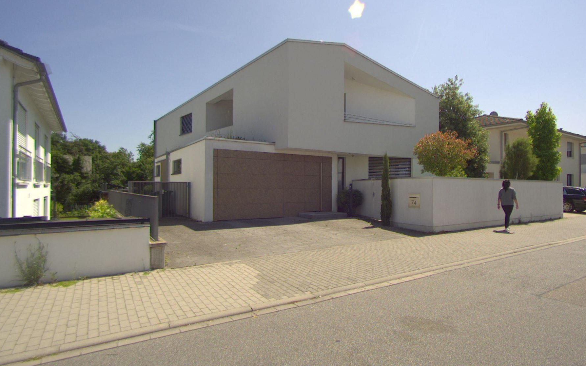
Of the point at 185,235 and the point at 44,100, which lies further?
the point at 44,100

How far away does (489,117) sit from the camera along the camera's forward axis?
25.8m

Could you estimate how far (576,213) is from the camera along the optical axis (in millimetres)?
16917

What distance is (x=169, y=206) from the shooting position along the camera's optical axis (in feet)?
40.9

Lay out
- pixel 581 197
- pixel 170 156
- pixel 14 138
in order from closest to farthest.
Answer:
pixel 14 138
pixel 170 156
pixel 581 197

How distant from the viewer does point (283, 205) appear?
43.2ft

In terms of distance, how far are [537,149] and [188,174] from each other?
16521 millimetres

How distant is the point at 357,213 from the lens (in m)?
14.7

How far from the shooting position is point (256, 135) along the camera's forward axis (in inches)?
538

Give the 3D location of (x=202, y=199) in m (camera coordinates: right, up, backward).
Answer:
(-3.17, -0.55, -11.38)

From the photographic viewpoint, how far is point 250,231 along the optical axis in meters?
9.60

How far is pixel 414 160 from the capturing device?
16503mm

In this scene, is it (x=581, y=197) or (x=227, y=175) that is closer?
(x=227, y=175)

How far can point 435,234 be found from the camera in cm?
955

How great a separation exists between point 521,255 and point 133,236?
26.4 feet

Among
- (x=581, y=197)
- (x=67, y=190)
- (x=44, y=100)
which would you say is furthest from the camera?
(x=67, y=190)

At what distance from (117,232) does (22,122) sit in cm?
753

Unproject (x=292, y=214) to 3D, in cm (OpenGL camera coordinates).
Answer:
(-4, -125, -1316)

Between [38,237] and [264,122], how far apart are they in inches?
365

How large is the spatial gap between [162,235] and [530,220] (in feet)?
47.6

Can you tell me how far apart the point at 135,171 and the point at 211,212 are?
1101 inches

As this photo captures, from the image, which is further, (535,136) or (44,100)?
(535,136)

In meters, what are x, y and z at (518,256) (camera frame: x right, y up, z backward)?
(4.99, -1.55, -7.09)
